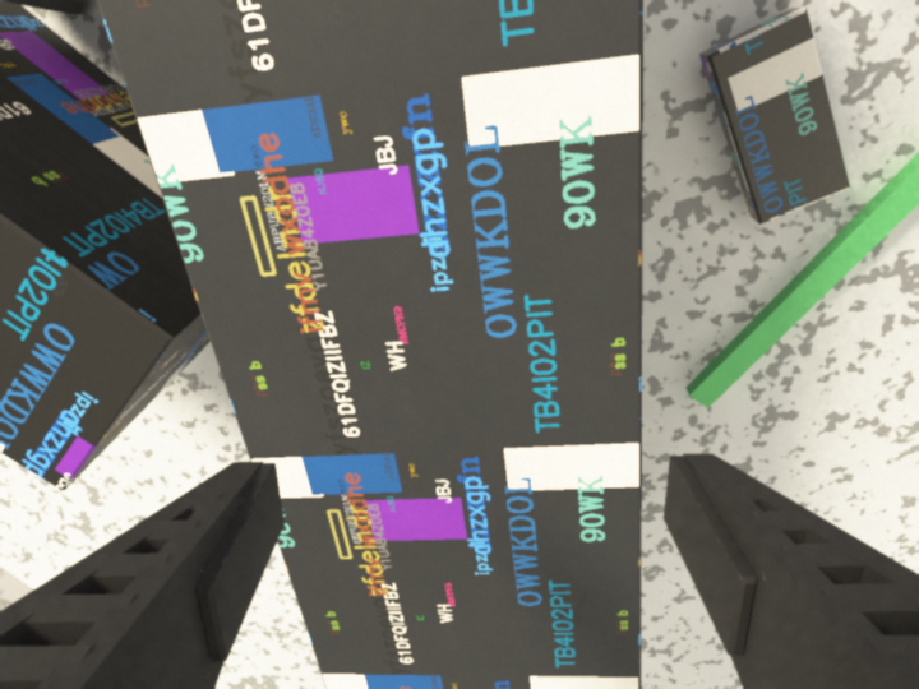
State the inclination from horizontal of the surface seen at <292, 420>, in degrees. 0 deg
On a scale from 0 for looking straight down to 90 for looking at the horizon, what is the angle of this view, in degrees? 28 deg
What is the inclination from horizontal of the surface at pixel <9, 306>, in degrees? 0 deg
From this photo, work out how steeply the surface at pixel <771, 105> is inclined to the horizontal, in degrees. 0 deg
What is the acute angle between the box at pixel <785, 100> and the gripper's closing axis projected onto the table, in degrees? 65 deg
